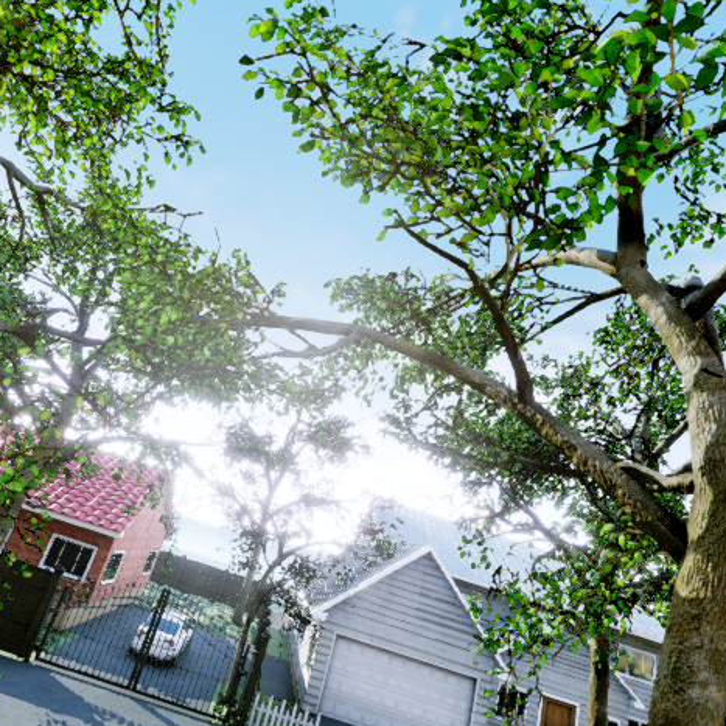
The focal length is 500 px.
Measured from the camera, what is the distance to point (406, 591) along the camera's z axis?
17875 millimetres

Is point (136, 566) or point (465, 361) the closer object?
point (465, 361)

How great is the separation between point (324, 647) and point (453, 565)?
1130cm

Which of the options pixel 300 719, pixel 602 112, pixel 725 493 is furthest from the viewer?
pixel 300 719

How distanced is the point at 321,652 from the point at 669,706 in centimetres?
1509

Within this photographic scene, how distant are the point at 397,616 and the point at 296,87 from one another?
1741cm

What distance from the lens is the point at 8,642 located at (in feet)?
44.4

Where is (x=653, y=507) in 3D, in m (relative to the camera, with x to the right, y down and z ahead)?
(2.62, 1.33, 4.86)

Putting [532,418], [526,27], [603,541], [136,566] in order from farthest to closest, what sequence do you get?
[136,566]
[603,541]
[532,418]
[526,27]

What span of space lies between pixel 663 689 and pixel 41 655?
17266mm

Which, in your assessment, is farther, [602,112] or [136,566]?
[136,566]

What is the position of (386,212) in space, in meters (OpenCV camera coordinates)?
(0.20, -1.50, 5.03)

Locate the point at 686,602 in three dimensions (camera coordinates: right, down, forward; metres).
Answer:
(2.57, 1.94, 4.31)

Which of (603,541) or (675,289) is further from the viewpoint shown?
(603,541)

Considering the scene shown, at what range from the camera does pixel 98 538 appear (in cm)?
1978

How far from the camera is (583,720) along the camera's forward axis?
72.5 feet

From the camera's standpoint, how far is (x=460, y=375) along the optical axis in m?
6.59

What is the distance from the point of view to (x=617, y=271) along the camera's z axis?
6.51 metres

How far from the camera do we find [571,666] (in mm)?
22791

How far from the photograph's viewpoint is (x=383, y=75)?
6693 millimetres

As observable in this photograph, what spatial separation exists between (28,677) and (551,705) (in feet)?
67.2

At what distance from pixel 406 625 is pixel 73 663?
10912mm

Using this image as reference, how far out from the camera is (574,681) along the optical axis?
74.1 ft
